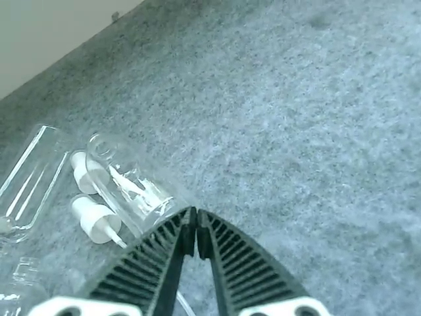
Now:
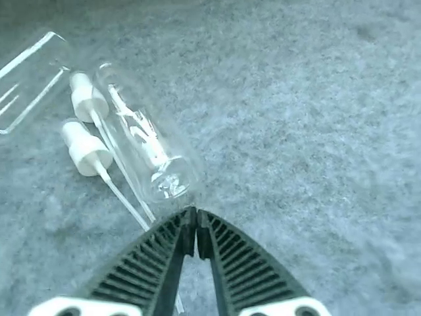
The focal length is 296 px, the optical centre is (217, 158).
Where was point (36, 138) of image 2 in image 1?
[55, 222]
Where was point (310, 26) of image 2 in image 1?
[267, 36]
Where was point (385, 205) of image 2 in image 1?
[388, 178]
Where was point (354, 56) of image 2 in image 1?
[315, 48]
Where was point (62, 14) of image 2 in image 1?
[56, 106]
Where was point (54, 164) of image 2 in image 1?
[74, 240]
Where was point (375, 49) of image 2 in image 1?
[332, 34]
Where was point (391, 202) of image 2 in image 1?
[392, 173]
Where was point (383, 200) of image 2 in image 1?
[384, 174]
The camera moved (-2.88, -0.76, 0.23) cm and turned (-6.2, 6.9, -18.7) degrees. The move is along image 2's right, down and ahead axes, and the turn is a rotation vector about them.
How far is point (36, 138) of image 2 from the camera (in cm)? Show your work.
In image 1: (55, 222)
Lens distortion: small
Without the rotation = (55, 222) rotated by (6.2, -6.9, 18.7) degrees = (-1, 128)
Parallax in x = -1 - 36 = -37 px
Pixels from centre = -1 - 217 = -218 px
Depth = (focal length × move right - pixels from centre × move ahead) / parallax = (296 × (-2.88) - (-218) × 0.23) / (-37) = (-852.48 - (-50.14)) / (-37) = -802.34 / (-37) = 21.7 cm
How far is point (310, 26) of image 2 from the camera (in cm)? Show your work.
In image 1: (267, 36)
Lens distortion: small
Without the rotation = (267, 36) rotated by (6.2, -6.9, 18.7) degrees = (276, 18)
Parallax in x = 276 - 310 = -34 px
Pixels from centre = 276 - 217 = 59 px
Depth = (focal length × move right - pixels from centre × move ahead) / parallax = (296 × (-2.88) - 59 × 0.23) / (-34) = (-852.48 - 13.57) / (-34) = -866.05 / (-34) = 25.5 cm
